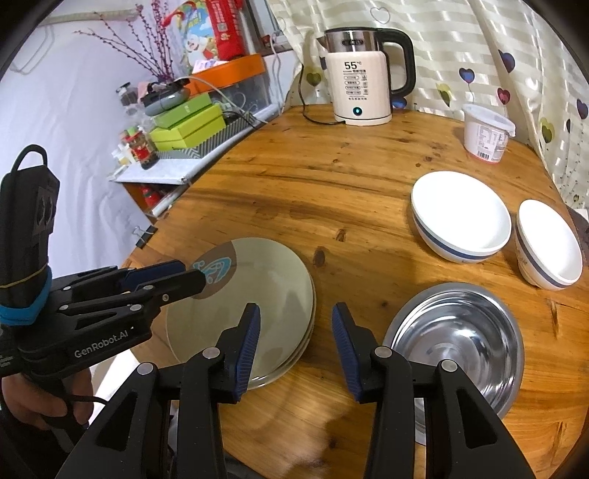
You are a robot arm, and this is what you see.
Measured from the camera, the farther of the surface at <352, 170> and the surface at <377, 309> is the surface at <352, 170>.
The camera sees the surface at <235, 249> at a depth of 23.7 centimeters.
The camera sees the surface at <215, 91> at a depth of 53.0 centimeters.
